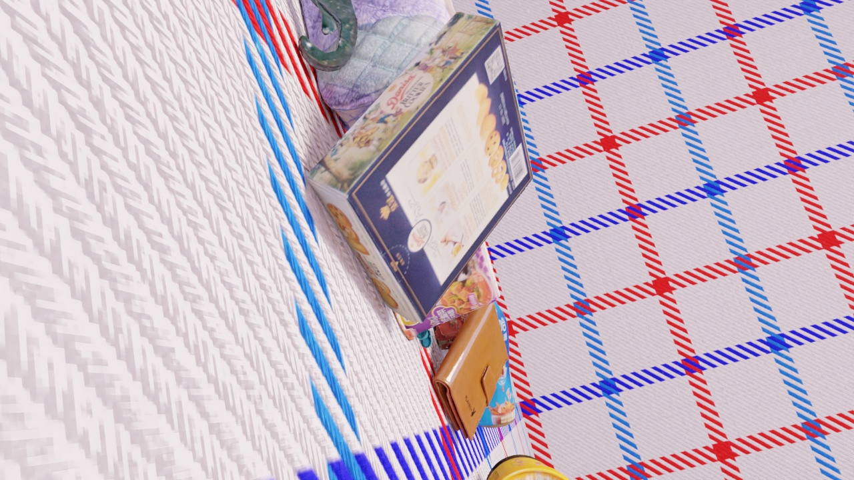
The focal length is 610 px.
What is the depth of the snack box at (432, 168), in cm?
49.0
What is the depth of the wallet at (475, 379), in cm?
71.1
